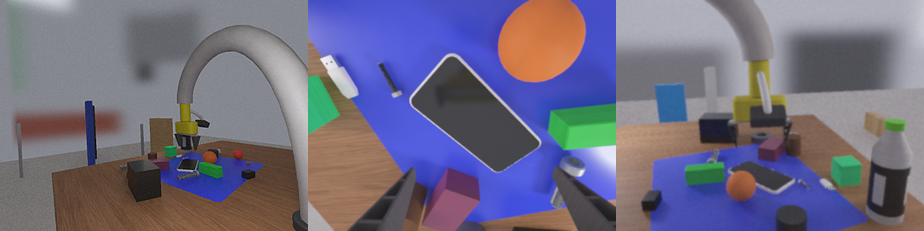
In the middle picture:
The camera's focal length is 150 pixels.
[request] If I want the jaws centered on the ball vertically in the wrist view, how far up or down do I go (centimeters)? Digits only. Use signs: + is up.
[reply] +8.6
[request] How deep is the cylinder relative to the fingertips, in the gripper's pointing direction (centimeters)? Digits only.
[reply] 3.6
[request] Determine the axial distance between the fingertips and the block at <584, 126>. (Unit: centimeters) Digits only.
[reply] 3.9
[request] What lateral offset separates the block at <584, 126> from the gripper's fingertips (centimeters)? Digits only. Count right as positive.
[reply] +9.4
[request] how far to the phone from gripper tips in each direction
(Unit: centimeters) Digits only. Positive means right and up and forward.
[reply] -0.5, +1.2, +6.6
[request] What is the remaining forward travel for the fingers to reach the ball (centimeters)? Digits only.
[reply] 2.0
[request] What's the left-right separation from the fingertips to the ball (centimeters)? Digits only. Use signs: + is right.
[reply] +3.1
